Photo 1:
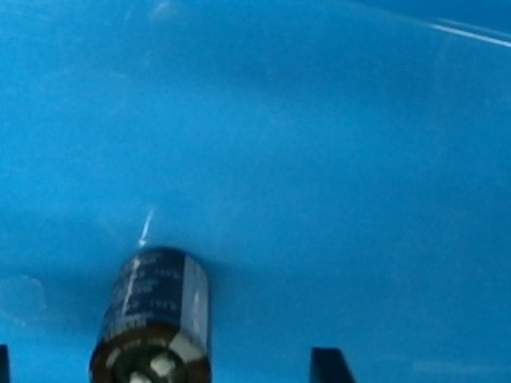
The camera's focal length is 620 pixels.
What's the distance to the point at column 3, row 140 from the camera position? 170 mm
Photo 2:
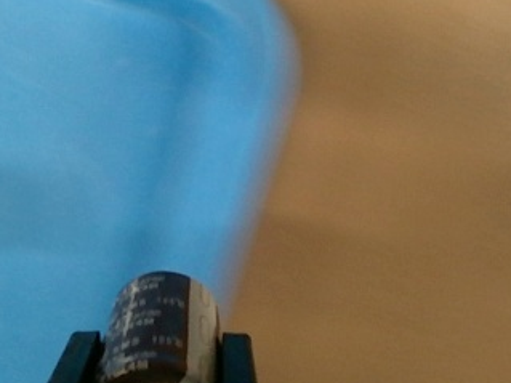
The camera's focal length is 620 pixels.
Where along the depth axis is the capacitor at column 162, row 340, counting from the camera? 143 mm
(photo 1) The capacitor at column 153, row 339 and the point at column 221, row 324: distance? 50 mm
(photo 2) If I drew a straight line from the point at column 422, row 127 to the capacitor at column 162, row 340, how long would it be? 148 mm
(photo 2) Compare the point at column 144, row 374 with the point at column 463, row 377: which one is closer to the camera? The point at column 144, row 374
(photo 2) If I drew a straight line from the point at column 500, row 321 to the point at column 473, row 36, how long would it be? 124 mm
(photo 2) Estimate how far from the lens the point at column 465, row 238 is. 265 mm
